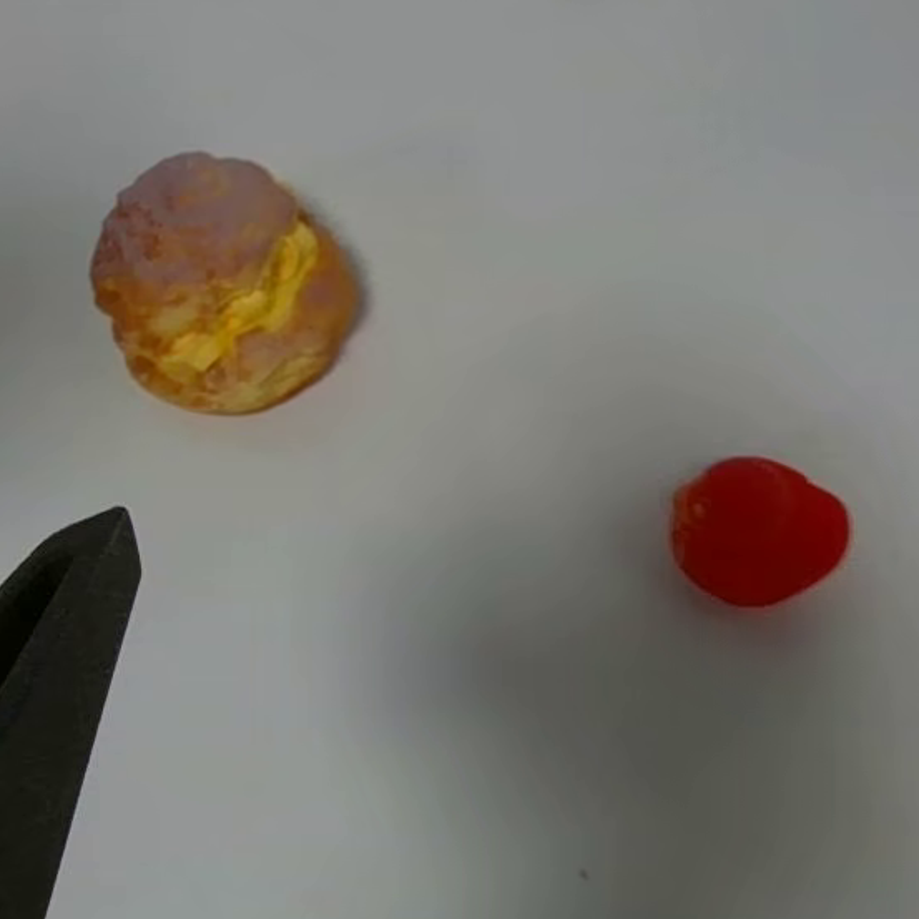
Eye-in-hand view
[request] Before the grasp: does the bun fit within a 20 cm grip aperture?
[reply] Yes
